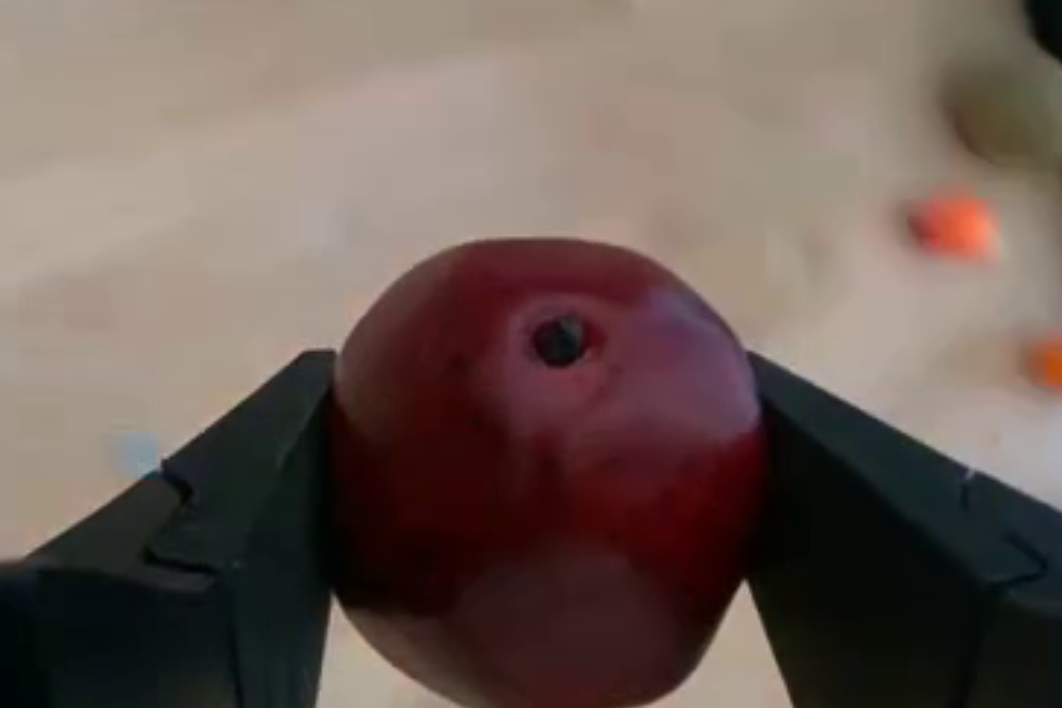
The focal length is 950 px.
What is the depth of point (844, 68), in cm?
41.8
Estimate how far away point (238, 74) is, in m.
0.274
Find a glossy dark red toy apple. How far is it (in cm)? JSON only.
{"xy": [545, 440], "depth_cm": 8.1}
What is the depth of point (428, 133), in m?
0.305
